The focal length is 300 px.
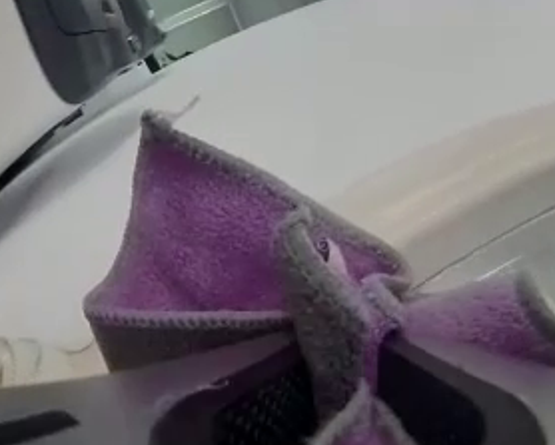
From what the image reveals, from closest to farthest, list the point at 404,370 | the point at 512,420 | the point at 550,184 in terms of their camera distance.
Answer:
the point at 512,420 → the point at 404,370 → the point at 550,184

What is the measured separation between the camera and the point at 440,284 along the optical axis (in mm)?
122

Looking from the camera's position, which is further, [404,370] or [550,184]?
[550,184]

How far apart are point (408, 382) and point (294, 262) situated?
45 mm

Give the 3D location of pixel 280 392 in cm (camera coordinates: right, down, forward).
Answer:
(-0.1, 4.6, 7.8)

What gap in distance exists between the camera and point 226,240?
0.11 m

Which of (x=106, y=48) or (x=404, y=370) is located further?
(x=106, y=48)

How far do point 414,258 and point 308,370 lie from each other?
58 mm

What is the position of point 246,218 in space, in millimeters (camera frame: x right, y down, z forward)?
(-11, -1, 107)

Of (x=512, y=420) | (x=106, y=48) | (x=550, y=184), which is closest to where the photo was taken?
(x=512, y=420)

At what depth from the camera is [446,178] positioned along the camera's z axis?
0.12 m

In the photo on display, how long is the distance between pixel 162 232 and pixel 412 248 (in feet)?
0.31

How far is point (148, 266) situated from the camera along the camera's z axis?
119mm

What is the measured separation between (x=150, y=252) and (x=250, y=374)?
0.212 feet

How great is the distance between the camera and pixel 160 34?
1.19m

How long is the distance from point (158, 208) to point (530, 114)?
0.18m

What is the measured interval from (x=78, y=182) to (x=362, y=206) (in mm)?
561

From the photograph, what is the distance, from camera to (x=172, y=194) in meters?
0.11

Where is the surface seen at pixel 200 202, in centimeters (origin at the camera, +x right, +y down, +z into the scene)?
(-2.8, -0.7, 11.0)

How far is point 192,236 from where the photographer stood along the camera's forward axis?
11.3 centimetres

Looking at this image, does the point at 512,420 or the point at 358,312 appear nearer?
the point at 512,420

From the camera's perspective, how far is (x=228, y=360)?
8.2 centimetres

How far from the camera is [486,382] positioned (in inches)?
2.25
